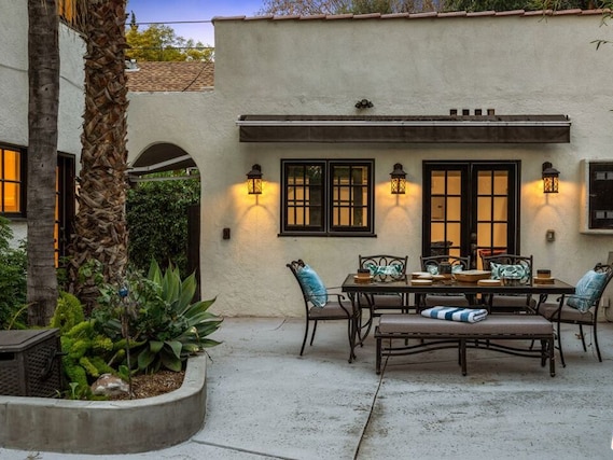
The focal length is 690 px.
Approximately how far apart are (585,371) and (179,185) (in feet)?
34.3

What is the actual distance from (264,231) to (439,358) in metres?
3.77

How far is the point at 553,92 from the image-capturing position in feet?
32.5

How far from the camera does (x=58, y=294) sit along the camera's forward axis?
250 inches

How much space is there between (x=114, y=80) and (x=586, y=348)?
583 cm

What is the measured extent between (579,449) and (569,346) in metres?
3.74

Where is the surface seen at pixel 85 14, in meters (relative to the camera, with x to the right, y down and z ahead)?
(-2.12, -2.07, 6.65)

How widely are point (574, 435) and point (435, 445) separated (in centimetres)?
100

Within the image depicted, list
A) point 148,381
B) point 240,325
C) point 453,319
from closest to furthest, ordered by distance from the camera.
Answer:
point 148,381, point 453,319, point 240,325

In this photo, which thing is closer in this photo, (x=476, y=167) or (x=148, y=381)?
(x=148, y=381)

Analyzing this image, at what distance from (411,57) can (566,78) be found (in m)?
2.26

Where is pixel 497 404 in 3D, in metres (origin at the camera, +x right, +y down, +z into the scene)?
(1.54, 1.41, 5.54)

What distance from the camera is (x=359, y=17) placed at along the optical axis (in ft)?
33.2

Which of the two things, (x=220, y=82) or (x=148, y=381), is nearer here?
(x=148, y=381)

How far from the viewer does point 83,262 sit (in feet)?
21.2

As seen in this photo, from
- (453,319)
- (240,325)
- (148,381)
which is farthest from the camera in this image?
(240,325)

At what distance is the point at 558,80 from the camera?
391 inches

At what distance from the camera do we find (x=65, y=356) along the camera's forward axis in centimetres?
521

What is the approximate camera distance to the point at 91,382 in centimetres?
531

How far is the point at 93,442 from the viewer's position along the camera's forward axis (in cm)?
440

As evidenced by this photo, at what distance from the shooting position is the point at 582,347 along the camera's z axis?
7.89 metres

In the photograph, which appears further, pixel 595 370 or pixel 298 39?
pixel 298 39

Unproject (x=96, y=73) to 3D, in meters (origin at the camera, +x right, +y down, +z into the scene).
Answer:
(-1.98, -1.47, 6.53)
